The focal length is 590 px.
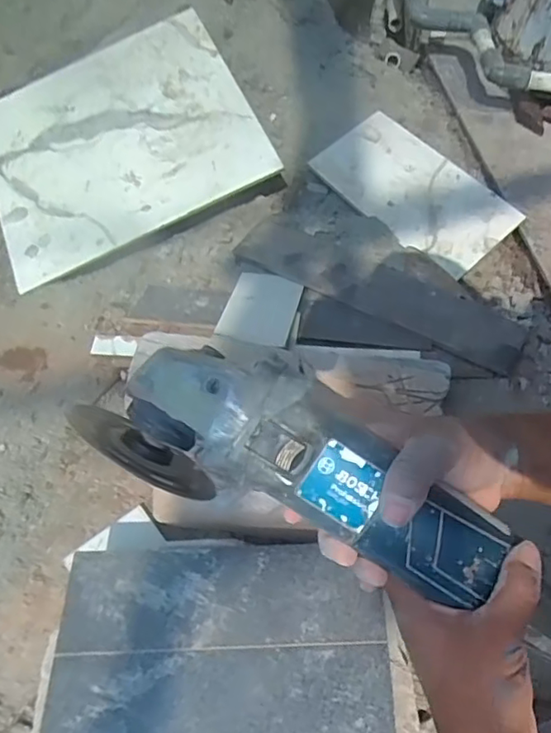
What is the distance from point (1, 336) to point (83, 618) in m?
0.45

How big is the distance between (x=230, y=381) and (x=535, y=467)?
0.652ft

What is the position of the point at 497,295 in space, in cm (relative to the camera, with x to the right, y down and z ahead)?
(31.0, -9.8, 80.1)

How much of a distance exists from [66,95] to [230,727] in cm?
99.1

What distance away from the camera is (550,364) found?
0.70m

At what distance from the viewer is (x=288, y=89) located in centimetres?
102.5

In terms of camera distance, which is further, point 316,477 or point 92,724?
point 92,724

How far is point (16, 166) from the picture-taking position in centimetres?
99.4

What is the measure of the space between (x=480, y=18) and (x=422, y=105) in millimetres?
177

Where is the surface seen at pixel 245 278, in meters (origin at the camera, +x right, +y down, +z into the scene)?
(-0.038, -0.118, 0.817)

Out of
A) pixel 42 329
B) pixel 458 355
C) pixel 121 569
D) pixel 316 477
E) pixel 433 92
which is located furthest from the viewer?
pixel 433 92

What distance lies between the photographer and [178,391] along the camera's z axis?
316 millimetres

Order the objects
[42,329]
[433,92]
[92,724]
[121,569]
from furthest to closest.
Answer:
[433,92] > [42,329] > [121,569] > [92,724]

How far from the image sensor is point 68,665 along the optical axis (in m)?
0.48

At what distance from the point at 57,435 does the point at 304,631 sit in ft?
1.25

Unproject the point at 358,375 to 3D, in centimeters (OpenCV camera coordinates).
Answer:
(9.2, 1.0, 63.7)

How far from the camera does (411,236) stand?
811mm

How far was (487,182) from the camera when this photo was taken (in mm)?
869

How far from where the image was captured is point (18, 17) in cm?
108.5

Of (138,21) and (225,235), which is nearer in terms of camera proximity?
(225,235)

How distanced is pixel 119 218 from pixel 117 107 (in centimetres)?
23.7

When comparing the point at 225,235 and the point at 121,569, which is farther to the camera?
the point at 225,235

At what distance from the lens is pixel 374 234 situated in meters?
0.81
